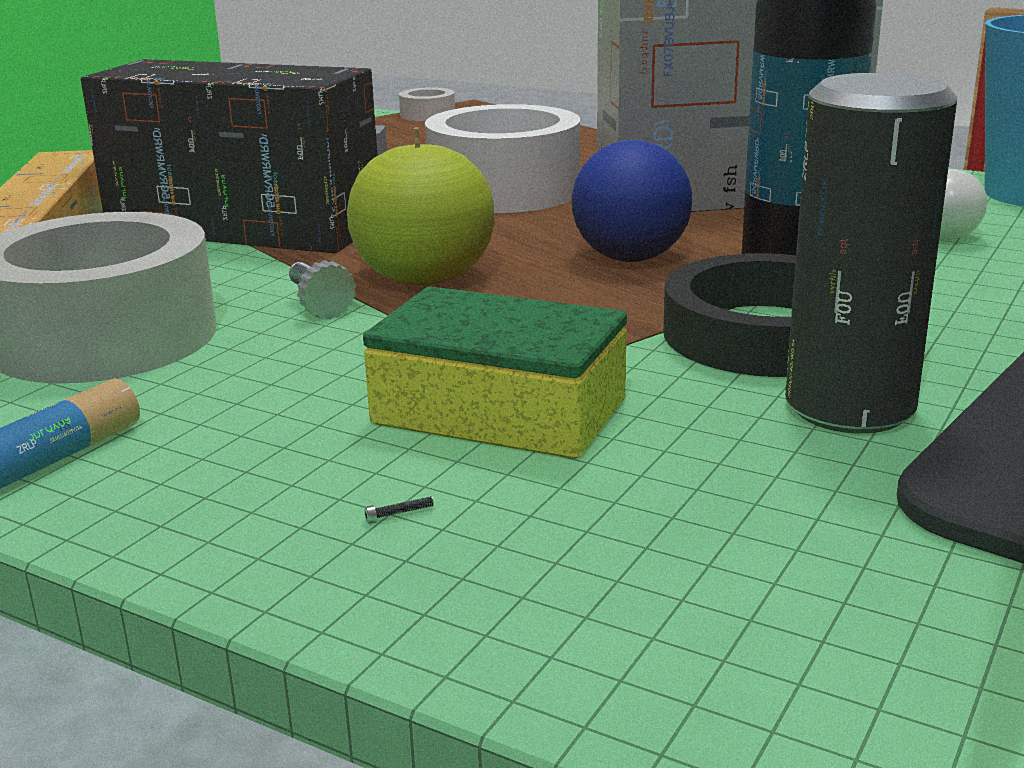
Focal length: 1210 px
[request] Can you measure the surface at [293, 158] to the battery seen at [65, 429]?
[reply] 26.7 centimeters
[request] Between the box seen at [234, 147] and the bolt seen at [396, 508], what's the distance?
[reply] 34.4 centimeters
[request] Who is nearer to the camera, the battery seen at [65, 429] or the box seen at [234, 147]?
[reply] the battery
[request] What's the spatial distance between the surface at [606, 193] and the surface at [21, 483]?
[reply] 32.8 centimeters
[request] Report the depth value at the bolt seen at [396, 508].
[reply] 42.9 centimeters
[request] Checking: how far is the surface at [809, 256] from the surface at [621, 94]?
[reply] 29.2 centimeters
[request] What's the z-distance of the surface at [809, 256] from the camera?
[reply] 46.5 centimeters
